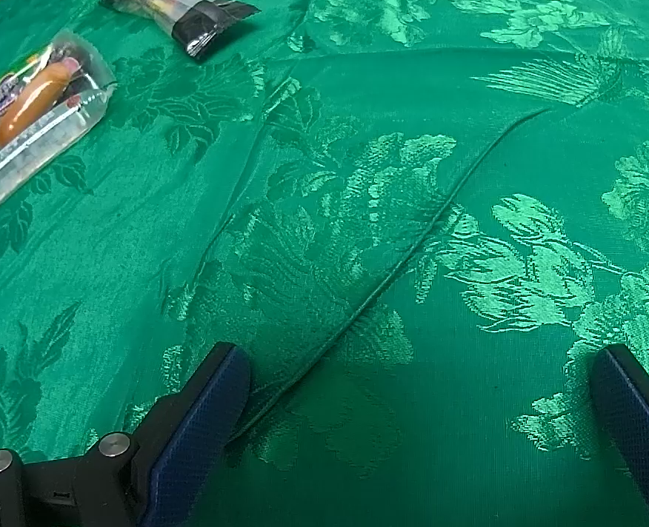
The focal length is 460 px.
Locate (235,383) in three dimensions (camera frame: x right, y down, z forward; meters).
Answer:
(-0.023, 0.030, 0.113)

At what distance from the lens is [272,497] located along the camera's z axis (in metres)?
0.11

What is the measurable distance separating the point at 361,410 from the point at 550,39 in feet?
0.64

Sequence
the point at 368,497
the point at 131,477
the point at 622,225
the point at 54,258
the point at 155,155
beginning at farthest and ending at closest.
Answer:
1. the point at 155,155
2. the point at 54,258
3. the point at 622,225
4. the point at 368,497
5. the point at 131,477

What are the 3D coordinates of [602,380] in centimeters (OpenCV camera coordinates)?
(6.8, 3.1, 9.8)

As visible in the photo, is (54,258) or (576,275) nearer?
(576,275)

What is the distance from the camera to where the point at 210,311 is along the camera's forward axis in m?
0.14

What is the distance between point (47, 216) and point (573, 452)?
0.713 ft

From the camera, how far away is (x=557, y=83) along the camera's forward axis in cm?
16.9

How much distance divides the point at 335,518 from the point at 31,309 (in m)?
0.14

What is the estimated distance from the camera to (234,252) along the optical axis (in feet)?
0.49

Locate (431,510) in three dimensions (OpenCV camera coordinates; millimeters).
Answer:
(23, 61, 99)

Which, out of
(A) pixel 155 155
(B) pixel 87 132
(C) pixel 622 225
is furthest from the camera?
(B) pixel 87 132

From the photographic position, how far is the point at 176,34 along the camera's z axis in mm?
229

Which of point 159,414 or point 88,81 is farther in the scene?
point 88,81

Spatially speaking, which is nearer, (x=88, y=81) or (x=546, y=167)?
(x=546, y=167)

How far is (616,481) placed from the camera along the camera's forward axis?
90 millimetres

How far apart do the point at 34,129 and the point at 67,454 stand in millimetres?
162

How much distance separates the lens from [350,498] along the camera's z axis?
105 millimetres

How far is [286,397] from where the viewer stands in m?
0.12

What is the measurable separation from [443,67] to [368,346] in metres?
0.13

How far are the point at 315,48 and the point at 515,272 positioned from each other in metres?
0.15

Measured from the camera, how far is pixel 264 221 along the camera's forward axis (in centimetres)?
15.4
